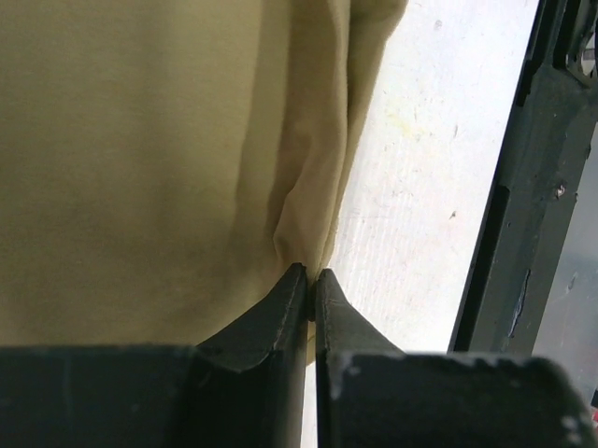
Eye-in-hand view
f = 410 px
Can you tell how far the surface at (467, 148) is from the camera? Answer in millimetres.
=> 231 mm
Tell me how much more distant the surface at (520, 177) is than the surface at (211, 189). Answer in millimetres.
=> 149 mm
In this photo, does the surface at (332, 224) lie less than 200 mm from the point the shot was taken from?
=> yes
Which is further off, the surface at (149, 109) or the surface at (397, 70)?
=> the surface at (397, 70)
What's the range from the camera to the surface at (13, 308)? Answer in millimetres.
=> 111 mm
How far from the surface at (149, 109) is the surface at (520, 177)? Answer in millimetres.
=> 265 mm
